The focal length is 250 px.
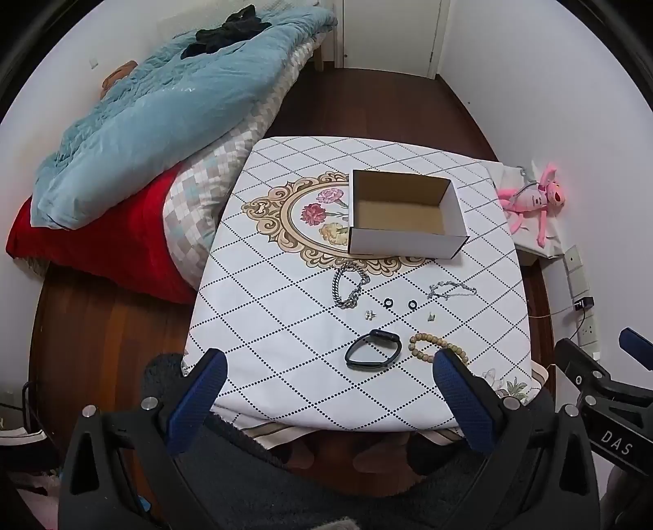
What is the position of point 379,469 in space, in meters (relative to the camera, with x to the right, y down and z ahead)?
(0.128, 0.481, 0.482)

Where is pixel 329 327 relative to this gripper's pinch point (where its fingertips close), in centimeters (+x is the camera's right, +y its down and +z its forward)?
(0.1, 3.6, 21.3)

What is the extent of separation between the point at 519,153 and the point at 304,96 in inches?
55.69

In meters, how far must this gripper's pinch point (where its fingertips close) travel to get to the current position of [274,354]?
0.224

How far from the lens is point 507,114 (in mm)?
839

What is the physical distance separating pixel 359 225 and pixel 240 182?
25.9 cm

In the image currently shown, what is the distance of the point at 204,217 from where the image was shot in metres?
0.442

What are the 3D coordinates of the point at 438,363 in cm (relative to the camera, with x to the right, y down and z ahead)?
(5.0, 3.9, 10.2)

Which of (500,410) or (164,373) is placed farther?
(164,373)

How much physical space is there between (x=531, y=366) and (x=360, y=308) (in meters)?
0.322

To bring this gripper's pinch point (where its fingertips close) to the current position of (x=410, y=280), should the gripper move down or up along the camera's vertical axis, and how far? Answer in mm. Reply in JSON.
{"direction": "up", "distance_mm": 29}

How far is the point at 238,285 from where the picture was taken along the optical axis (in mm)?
371

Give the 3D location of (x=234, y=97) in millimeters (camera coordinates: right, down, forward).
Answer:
(-225, -432, 456)

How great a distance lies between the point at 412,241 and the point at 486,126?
1.397m

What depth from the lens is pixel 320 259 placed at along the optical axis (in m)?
0.388

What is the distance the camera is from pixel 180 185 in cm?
41.8

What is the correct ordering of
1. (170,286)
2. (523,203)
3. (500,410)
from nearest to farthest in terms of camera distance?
(500,410)
(170,286)
(523,203)

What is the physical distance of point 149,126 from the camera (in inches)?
13.34

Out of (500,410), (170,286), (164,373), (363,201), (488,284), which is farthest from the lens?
(170,286)

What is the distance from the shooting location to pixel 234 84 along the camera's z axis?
0.450 metres

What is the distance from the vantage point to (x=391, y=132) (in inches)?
48.10

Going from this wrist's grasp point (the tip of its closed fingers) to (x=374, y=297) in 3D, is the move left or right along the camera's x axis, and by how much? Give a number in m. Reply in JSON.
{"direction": "right", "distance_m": 0.067}

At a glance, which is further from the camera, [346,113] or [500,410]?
[346,113]

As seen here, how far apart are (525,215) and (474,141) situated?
809 mm

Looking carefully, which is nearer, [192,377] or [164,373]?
[192,377]

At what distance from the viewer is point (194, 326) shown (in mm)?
344

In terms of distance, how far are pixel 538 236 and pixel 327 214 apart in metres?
0.818
